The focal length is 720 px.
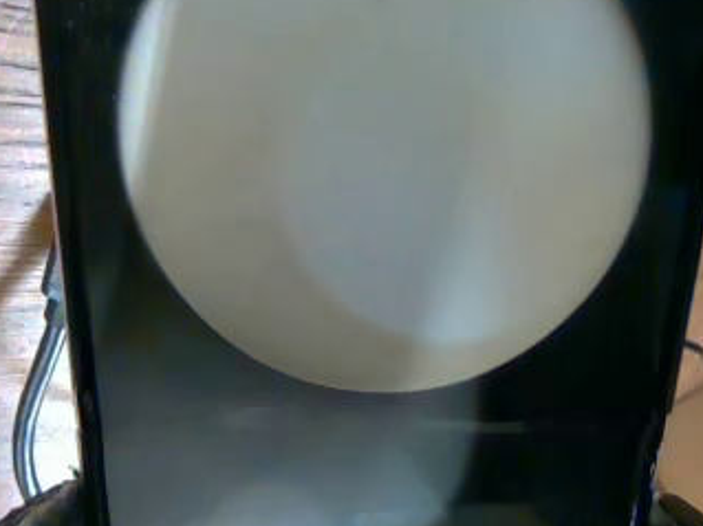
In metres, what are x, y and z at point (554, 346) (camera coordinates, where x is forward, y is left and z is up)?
(0.082, -0.023, -0.010)

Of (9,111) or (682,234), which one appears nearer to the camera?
(682,234)

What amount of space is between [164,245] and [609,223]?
0.153 feet

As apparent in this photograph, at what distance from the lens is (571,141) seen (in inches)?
2.82

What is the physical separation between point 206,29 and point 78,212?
22 mm

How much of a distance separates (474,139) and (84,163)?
3.8cm

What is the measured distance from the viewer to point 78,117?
6.8cm

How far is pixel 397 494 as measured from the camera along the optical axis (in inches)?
3.55

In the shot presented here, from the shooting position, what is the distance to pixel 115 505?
8.7cm

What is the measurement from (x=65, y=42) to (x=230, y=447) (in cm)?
4.8

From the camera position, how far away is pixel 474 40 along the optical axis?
2.62 inches

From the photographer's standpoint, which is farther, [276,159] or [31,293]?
[31,293]

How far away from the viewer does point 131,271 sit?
0.075 metres

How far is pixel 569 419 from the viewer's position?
8.6 cm

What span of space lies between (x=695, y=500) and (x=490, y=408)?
34.91 inches

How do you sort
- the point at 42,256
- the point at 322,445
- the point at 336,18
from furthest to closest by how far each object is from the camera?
the point at 42,256 → the point at 322,445 → the point at 336,18

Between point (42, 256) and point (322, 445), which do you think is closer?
point (322, 445)

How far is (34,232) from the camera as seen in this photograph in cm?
14.3

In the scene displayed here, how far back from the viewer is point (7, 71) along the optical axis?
0.111m

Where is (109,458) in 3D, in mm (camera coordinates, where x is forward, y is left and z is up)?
(85, 29, -23)

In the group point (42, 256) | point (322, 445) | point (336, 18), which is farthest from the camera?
point (42, 256)

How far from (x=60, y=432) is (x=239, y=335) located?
0.550 ft

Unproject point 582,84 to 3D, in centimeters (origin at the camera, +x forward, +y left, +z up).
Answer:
(7.0, -2.3, 1.7)
